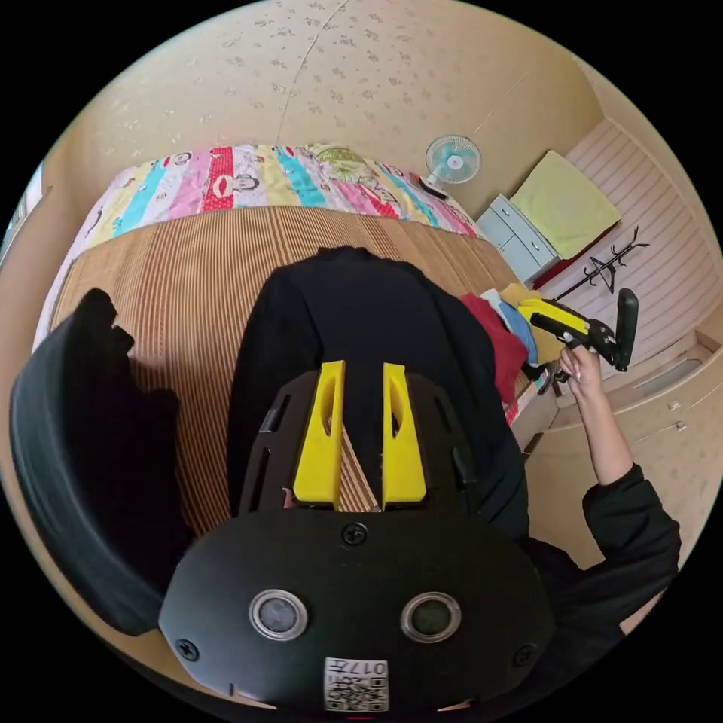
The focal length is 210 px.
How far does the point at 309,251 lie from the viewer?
25.45 inches

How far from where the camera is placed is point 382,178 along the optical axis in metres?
1.189

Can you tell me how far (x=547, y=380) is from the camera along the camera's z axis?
40.87 inches

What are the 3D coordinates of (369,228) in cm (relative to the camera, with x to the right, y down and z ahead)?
(1.5, -63.5, 83.4)

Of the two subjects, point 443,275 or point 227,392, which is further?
point 443,275

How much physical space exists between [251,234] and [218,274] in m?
0.213

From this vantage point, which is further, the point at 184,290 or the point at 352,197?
the point at 352,197

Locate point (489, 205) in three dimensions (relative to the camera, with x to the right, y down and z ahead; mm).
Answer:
(1615, -2143, 2001)

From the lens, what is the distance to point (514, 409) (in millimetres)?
757

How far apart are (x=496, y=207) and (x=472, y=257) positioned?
1884 mm

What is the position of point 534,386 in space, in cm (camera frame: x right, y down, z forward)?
(89.3, 9.0, 91.3)

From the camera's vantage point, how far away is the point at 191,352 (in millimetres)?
406

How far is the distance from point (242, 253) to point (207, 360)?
14.67 inches

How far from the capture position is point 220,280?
0.492 m

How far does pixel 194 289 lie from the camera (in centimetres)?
45.4

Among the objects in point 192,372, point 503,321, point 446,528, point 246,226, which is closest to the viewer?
point 446,528

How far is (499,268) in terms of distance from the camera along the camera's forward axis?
1246 mm

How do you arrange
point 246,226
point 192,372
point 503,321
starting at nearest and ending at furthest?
point 192,372
point 246,226
point 503,321

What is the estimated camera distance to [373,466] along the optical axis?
1.454 ft

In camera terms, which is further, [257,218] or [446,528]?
[257,218]

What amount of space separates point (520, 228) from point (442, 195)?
4.237 feet

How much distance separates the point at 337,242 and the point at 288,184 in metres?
0.518

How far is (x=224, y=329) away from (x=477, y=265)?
1.328 metres
